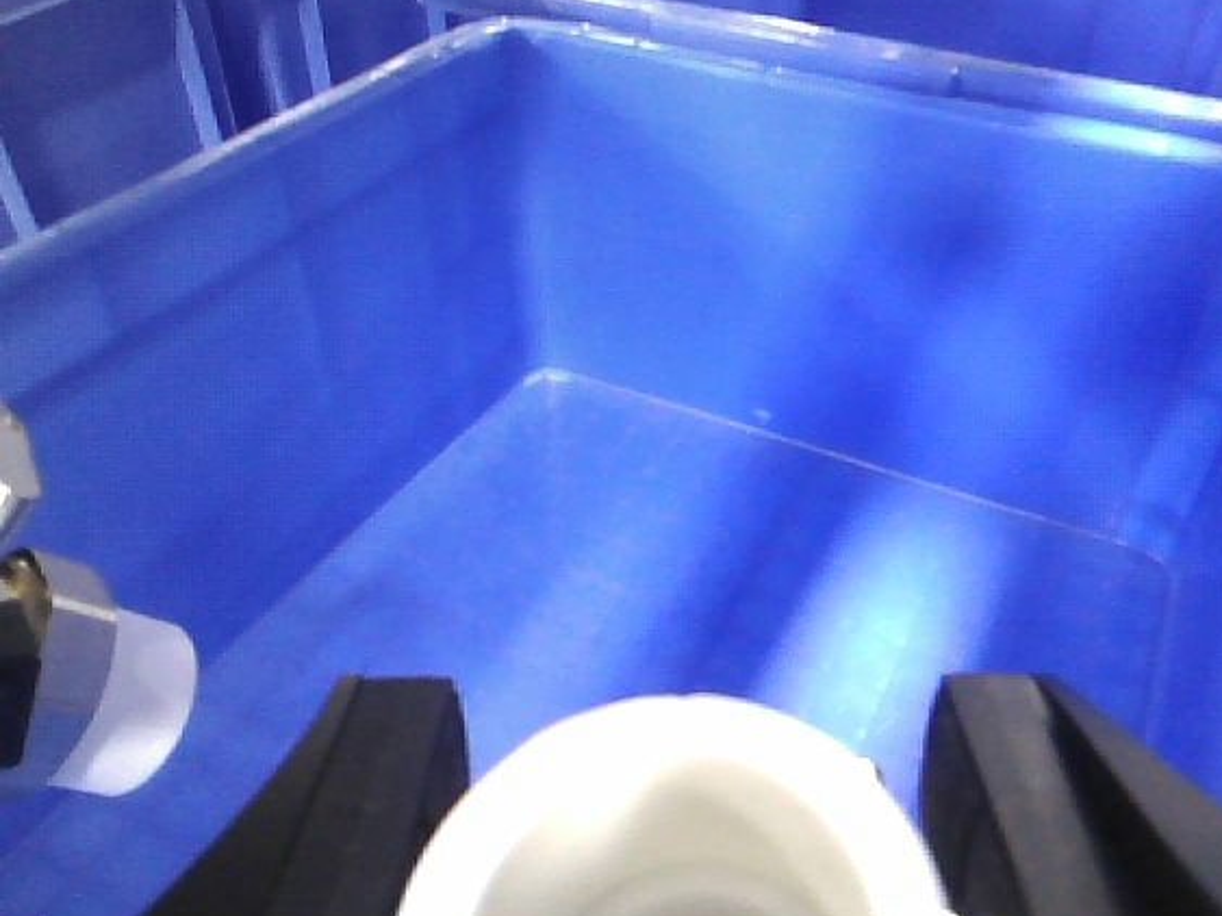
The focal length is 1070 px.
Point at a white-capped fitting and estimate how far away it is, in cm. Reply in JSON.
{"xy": [702, 825], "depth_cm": 10.7}
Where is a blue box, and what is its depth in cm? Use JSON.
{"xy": [561, 391], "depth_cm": 48.0}
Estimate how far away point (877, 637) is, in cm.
40.0
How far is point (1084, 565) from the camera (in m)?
0.42
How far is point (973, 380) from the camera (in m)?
0.43
